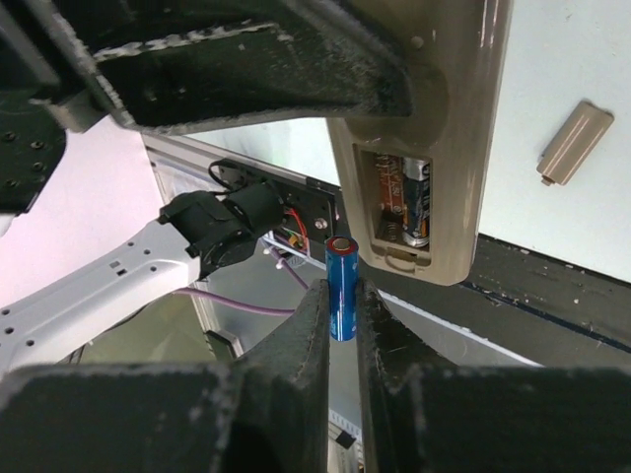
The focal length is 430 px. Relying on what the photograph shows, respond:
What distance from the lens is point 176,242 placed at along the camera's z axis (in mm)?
437

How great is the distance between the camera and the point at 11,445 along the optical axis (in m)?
0.032

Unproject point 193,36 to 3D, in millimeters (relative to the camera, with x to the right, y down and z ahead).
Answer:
(-28, -46, 99)

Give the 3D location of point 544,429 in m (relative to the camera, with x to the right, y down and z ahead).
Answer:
(0.017, 0.014, 0.029)

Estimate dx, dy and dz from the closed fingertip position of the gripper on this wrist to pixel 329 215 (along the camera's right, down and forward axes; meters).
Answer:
(0.007, -0.042, 0.341)

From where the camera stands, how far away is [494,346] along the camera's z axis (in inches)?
16.74

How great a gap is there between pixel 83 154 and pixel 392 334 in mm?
692

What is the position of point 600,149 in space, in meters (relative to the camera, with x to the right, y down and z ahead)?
(0.196, -0.060, 0.275)

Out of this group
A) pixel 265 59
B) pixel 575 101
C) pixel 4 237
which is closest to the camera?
pixel 265 59

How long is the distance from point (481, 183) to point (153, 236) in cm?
37.8

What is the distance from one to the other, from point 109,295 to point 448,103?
37.1 cm

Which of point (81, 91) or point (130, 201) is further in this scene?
point (130, 201)

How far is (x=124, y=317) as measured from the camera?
40.5cm

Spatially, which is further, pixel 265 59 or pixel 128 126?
pixel 128 126

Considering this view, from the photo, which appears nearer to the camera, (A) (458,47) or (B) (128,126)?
(A) (458,47)

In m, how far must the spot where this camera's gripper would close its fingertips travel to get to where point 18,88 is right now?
0.160

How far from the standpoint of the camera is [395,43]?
88 millimetres

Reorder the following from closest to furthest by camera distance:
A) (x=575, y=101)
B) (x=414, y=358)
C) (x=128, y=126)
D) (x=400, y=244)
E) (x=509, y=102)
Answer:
(x=414, y=358), (x=128, y=126), (x=400, y=244), (x=575, y=101), (x=509, y=102)

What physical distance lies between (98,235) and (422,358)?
2.449 feet

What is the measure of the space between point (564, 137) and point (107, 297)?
1.287 ft

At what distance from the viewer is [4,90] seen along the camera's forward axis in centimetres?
18.1

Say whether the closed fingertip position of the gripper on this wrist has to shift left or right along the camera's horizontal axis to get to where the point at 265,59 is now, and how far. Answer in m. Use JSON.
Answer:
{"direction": "left", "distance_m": 0.022}

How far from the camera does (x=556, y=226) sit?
1.055ft

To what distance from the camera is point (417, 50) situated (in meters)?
0.089

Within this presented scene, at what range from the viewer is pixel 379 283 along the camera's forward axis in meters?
0.498

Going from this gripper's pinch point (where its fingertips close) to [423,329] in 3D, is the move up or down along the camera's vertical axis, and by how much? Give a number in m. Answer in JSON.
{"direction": "down", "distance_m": 0.091}

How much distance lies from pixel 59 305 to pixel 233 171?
270mm
